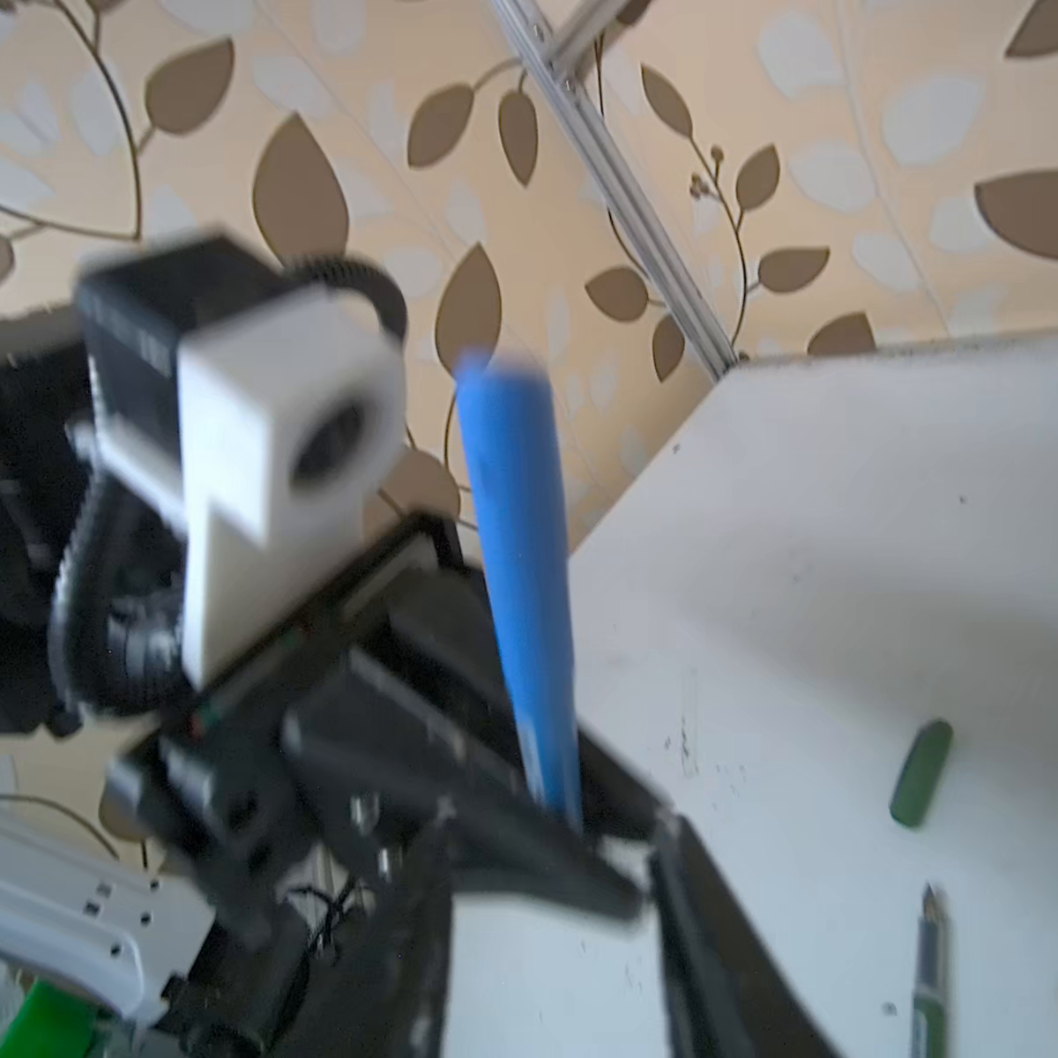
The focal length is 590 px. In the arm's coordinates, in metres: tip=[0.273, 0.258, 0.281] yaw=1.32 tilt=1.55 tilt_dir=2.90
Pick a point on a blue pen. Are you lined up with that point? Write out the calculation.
Blue pen: pixel (509, 428)
Going straight down, the gripper lands: below the picture
Offset right in the picture ≈ 0.032 m
Offset up in the picture ≈ 0.012 m
Picture right, in the arm's axes = (cos(yaw), sin(yaw)) = (cos(1.32), sin(1.32)) = (0.248, 0.969)
Picture up, in the arm's axes = (-sin(yaw), cos(yaw)) = (-0.969, 0.248)
Move = offset right · picture right + offset up · picture up = 0.032 · (0.248, 0.969) + 0.012 · (-0.969, 0.248) = (-0.004, 0.034) m
Target = tip + move = (0.273, 0.258) + (-0.004, 0.034) = (0.269, 0.292) m
Distance to move = √((-0.004)² + 0.034²) = 0.034 m
Lined up (within 0.02 m)? 0.034 ≥ 0.02, so no
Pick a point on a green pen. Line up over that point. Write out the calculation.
Green pen: pixel (932, 927)
Going straight down, the gripper lands: below the picture
Offset right in the picture ≈ 0.029 m
Offset up in the picture ≈ 0.096 m
Picture right, in the arm's axes = (cos(yaw), sin(yaw)) = (cos(1.32), sin(1.32)) = (0.248, 0.969)
Picture up, in the arm's axes = (-sin(yaw), cos(yaw)) = (-0.969, 0.248)
Move = offset right · picture right + offset up · picture up = 0.029 · (0.248, 0.969) + 0.096 · (-0.969, 0.248) = (-0.086, 0.052) m
Target = tip + move = (0.273, 0.258) + (-0.086, 0.052) = (0.187, 0.310) m
Distance to move = √((-0.086)² + 0.052²) = 0.100 m
Lined up before moving (within 0.02 m)? 0.100 ≥ 0.02, so no
